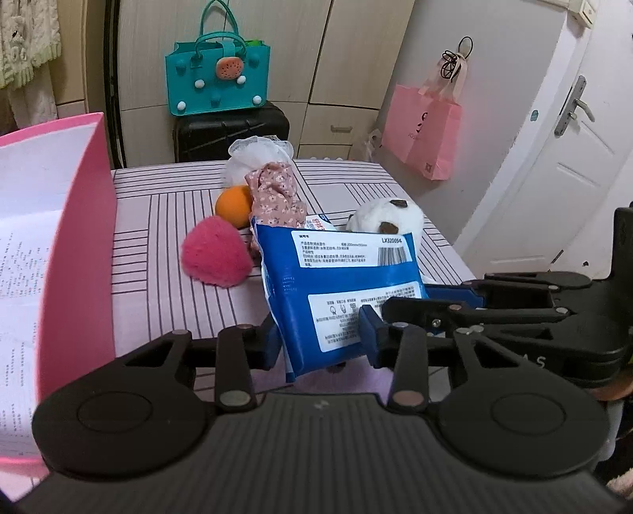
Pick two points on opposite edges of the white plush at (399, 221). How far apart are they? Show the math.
Physical size ≈ 6.5 cm
Edges: (358, 209), (423, 229)
Size in pixels = sqrt((423 - 358)^2 + (229 - 209)^2) = 68 px
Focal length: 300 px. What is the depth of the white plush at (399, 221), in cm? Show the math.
Depth = focal length * physical size / size in pixels = 300 * 6.5 / 68 = 28.7 cm
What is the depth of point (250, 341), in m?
0.105
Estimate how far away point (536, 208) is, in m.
0.879
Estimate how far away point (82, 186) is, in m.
0.151
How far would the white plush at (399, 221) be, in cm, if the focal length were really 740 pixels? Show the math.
Depth = focal length * physical size / size in pixels = 740 * 6.5 / 68 = 70.7 cm
